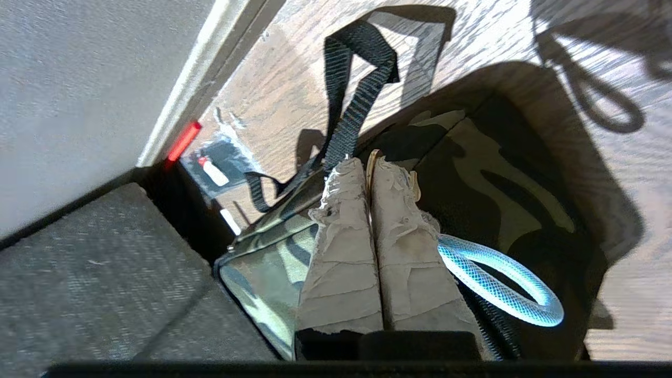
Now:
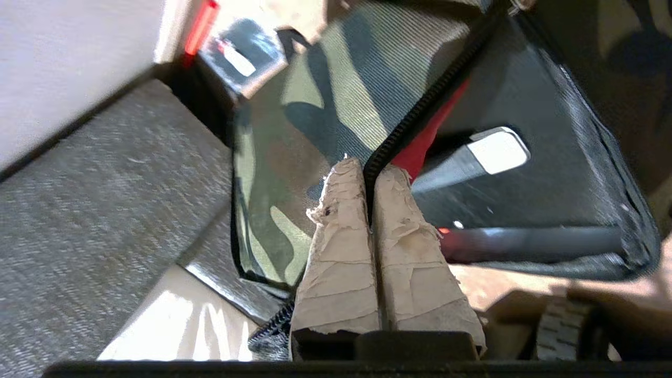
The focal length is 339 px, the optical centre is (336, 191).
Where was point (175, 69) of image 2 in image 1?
[153, 173]
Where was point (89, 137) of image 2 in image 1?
[51, 237]
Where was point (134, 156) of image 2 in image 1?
[95, 258]
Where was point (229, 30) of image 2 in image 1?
[208, 148]
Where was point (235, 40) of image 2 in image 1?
[213, 157]
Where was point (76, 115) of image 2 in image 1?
[45, 214]
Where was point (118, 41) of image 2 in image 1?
[101, 156]
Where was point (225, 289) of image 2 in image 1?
out of view
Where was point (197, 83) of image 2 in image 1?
[174, 185]
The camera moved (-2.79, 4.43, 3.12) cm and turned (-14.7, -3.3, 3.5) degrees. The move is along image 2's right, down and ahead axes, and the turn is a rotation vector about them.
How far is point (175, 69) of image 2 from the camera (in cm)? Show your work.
Match in image 1: (153, 173)
Lens distortion: small
Corrected for the turn = (153, 173) rotated by (14.7, 3.3, -3.5) degrees = (167, 96)
Disparity in y = 96 - 69 = 27 px
Pixels from centre = 96 - 191 = -95 px
Depth = (focal length * move down - pixels from centre * move ahead) / disparity = (339 * 4.43 - (-95) * 3.12) / 27 = (1501.77 - (-296.4)) / 27 = 1798.17 / 27 = 66.6 cm
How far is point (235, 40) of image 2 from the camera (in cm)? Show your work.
Match in image 1: (213, 157)
Lens distortion: small
Corrected for the turn = (213, 157) rotated by (14.7, 3.3, -3.5) degrees = (224, 74)
Disparity in y = 74 - 40 = 34 px
Pixels from centre = 74 - 191 = -117 px
Depth = (focal length * move down - pixels from centre * move ahead) / disparity = (339 * 4.43 - (-117) * 3.12) / 34 = (1501.77 - (-365.04)) / 34 = 1866.81 / 34 = 54.9 cm
